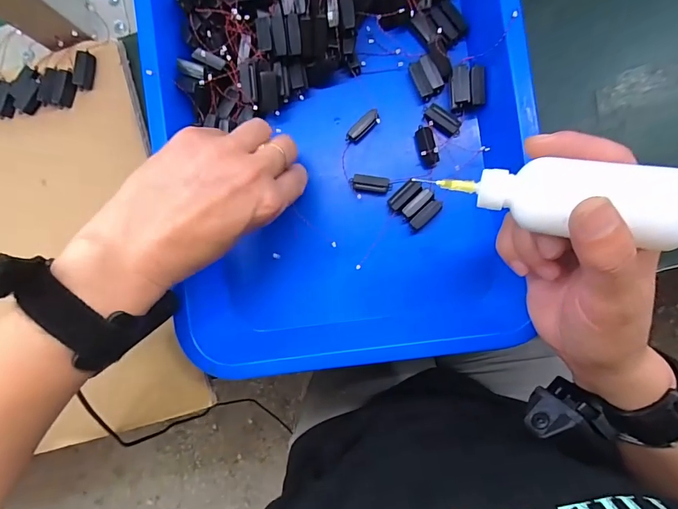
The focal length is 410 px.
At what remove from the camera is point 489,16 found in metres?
0.29

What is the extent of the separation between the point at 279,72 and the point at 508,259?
0.21 metres

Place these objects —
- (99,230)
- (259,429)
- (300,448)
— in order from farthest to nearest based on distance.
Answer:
(259,429)
(300,448)
(99,230)

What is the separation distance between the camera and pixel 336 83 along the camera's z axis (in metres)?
0.33

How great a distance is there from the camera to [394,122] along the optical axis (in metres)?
0.33

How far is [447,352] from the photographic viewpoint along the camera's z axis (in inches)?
12.08

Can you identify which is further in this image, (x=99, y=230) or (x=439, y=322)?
(x=439, y=322)

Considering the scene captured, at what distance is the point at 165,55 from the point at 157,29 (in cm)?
1.9

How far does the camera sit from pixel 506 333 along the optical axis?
283 millimetres

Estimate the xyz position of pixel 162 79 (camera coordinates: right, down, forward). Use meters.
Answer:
(-0.131, -0.129, 0.303)

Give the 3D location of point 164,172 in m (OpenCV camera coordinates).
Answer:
(-0.097, -0.046, 0.228)

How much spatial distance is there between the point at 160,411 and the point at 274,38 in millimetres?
302

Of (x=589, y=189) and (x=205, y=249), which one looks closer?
(x=589, y=189)

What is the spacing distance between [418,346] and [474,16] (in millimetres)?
254

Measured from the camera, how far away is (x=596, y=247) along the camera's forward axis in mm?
174

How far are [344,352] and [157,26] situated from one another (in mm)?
285

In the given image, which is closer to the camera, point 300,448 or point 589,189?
point 589,189

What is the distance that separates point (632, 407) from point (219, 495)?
1083 millimetres

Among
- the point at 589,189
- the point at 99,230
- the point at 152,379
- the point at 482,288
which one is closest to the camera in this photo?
the point at 589,189

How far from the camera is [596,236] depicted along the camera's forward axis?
17.1cm

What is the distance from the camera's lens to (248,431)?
1053 mm

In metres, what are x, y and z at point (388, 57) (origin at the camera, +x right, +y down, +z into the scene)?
(0.039, -0.157, 0.326)

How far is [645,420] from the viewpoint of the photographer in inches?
9.66
